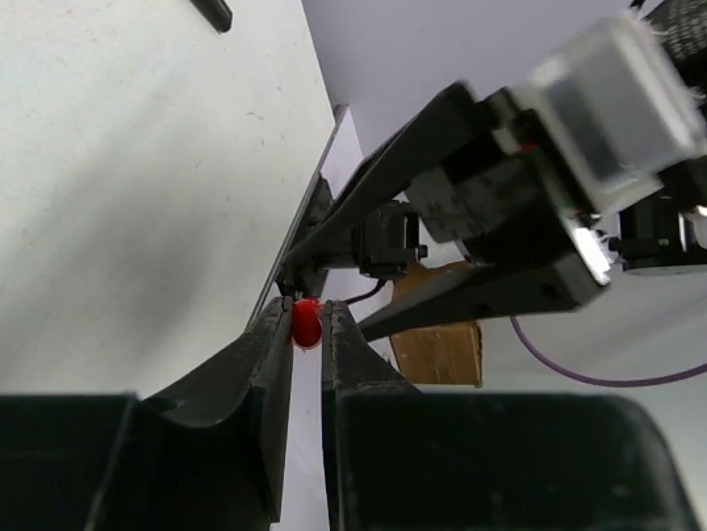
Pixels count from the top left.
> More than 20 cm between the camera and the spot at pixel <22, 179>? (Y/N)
Y
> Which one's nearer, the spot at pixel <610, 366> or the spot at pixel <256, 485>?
The spot at pixel <256, 485>
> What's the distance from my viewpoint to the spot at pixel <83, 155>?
Roughly 30.5 cm
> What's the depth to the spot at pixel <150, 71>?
Roughly 36.7 cm
